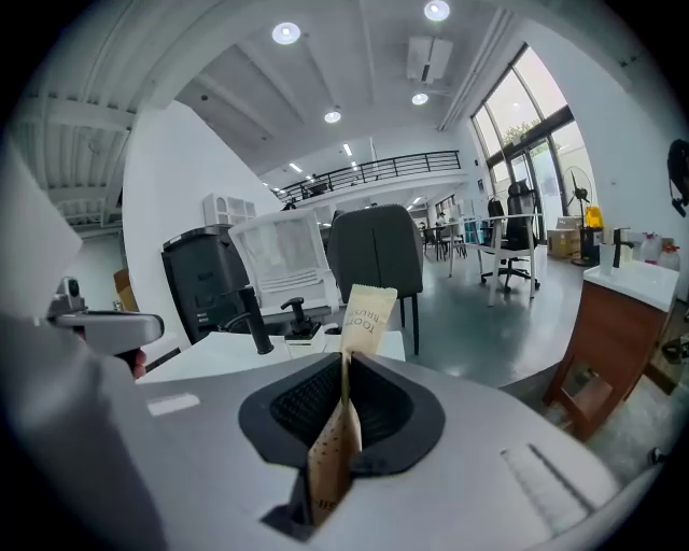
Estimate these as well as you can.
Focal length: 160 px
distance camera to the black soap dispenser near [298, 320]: 33.0cm.
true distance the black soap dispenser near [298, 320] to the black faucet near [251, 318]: 13.6cm.
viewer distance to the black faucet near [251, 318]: 35.7cm.
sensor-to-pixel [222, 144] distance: 209.3cm.
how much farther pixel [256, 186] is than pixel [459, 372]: 239.9cm.
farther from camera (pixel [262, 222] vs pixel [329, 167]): Pixel [329, 167].
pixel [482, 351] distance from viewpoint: 72.9cm.
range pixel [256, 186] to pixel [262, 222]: 334.7cm.
